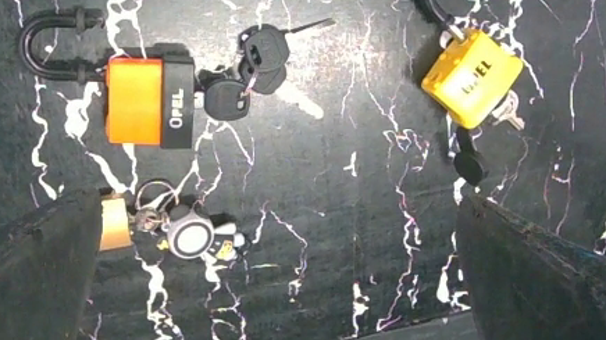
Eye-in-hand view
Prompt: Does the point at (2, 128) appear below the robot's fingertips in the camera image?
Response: No.

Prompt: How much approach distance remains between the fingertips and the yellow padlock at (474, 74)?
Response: 16 centimeters.

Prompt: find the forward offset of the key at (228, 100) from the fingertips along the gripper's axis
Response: 13 centimeters.

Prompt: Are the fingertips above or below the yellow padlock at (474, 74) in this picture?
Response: Below.

